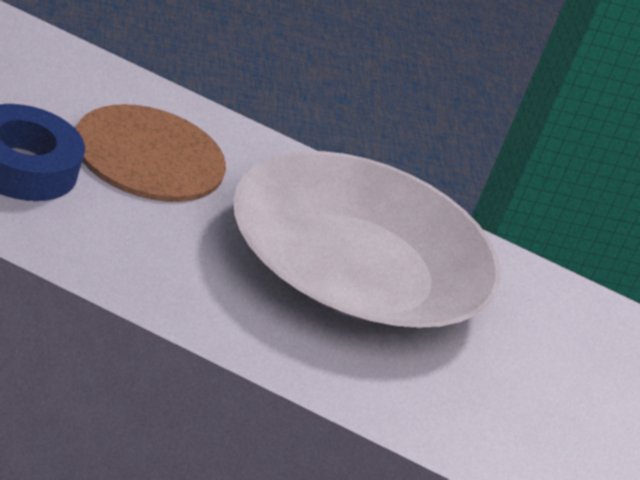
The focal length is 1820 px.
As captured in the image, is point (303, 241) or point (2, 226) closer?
point (2, 226)

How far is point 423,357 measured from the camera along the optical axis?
37.96 inches

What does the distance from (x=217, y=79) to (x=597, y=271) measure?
3.426 ft

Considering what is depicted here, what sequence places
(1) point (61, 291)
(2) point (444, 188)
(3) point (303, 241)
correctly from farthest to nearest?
(2) point (444, 188) > (3) point (303, 241) > (1) point (61, 291)

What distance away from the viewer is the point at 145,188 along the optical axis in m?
1.004

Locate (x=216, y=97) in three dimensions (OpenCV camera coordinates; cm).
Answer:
(-18.1, -24.9, 318.4)

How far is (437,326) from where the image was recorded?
99.0 centimetres

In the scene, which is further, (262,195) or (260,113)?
(260,113)

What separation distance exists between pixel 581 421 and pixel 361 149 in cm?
224.6

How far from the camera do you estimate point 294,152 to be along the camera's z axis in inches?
42.82

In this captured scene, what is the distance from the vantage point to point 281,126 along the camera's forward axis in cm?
317.2

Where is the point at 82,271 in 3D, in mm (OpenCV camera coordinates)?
(-122, 16, 935)

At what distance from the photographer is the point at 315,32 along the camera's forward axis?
3.483 m

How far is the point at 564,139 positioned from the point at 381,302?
132.9 cm

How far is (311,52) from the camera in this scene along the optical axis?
134.47 inches

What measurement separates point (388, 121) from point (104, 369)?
2391mm

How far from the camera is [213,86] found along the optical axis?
3.210m
